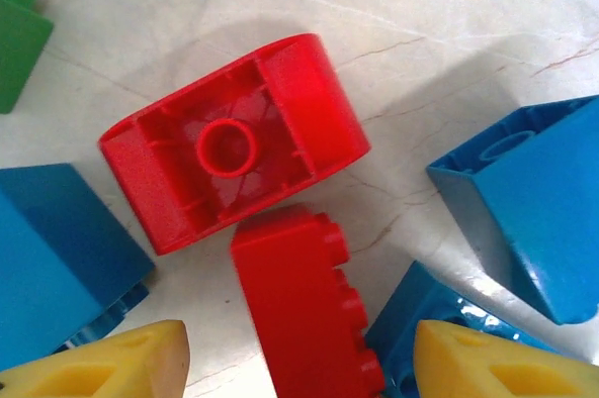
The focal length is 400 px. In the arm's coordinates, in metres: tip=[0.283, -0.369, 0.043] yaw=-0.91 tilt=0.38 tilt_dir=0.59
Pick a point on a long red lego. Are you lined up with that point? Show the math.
Long red lego: pixel (304, 312)
Where the gripper would land: (301, 342)
Gap right in the image ≈ 0.001 m
Gap up in the image ≈ 0.009 m
Image right, in the arm's axes = (cos(yaw), sin(yaw)) = (cos(-0.91), sin(-0.91)) = (0.614, -0.790)
Image up, in the arm's axes = (-sin(yaw), cos(yaw)) = (0.790, 0.614)
Move = gap right · image right + gap up · image up = 0.001 · (0.614, -0.790) + 0.009 · (0.790, 0.614) = (0.008, 0.005) m
Target = tip + move = (0.283, -0.369) + (0.008, 0.005) = (0.291, -0.364) m
Distance to move = √(0.008² + 0.005²) = 0.009 m
Lined up (within 0.02 m)? 0.009 < 0.02, so yes
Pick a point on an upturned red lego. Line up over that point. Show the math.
Upturned red lego: pixel (234, 140)
Where the gripper would land: (301, 342)
Gap right in the image ≈ -0.015 m
Gap up in the image ≈ 0.047 m
Image right, in the arm's axes = (cos(yaw), sin(yaw)) = (cos(-0.91), sin(-0.91)) = (0.614, -0.790)
Image up, in the arm's axes = (-sin(yaw), cos(yaw)) = (0.790, 0.614)
Move = gap right · image right + gap up · image up = -0.015 · (0.614, -0.790) + 0.047 · (0.790, 0.614) = (0.028, 0.041) m
Target = tip + move = (0.283, -0.369) + (0.028, 0.041) = (0.311, -0.328) m
Distance to move = √(0.028² + 0.041²) = 0.050 m
Lined up before the move (within 0.02 m)? 0.050 ≥ 0.02, so no
